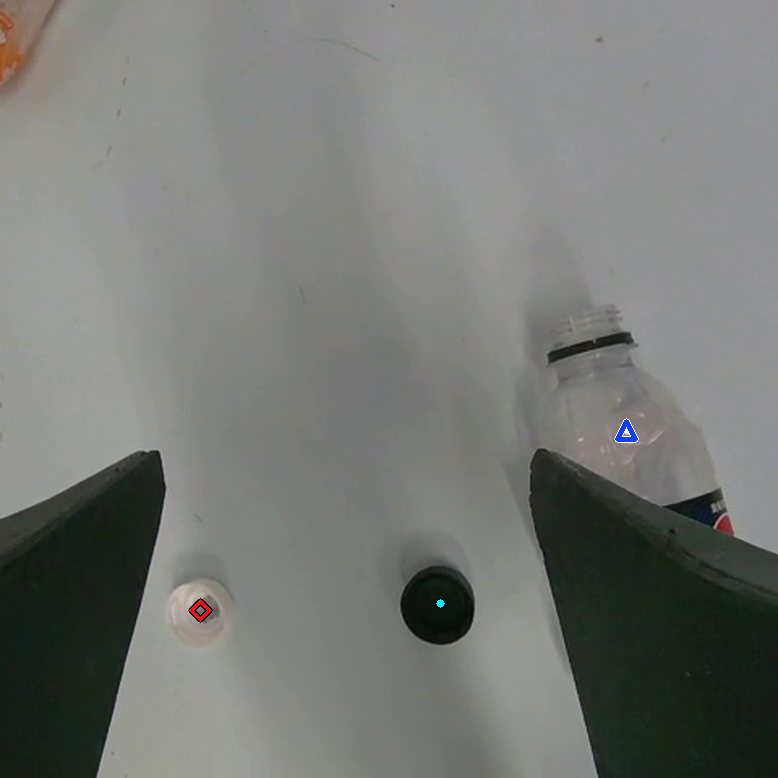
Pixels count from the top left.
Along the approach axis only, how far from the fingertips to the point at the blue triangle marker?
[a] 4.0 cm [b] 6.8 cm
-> a
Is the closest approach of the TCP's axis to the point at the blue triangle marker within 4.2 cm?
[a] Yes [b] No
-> b
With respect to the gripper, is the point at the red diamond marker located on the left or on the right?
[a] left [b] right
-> a
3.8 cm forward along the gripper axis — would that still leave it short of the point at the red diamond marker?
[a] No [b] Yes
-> a
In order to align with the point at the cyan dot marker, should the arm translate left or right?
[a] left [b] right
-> b
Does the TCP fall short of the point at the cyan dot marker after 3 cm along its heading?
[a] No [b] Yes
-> a
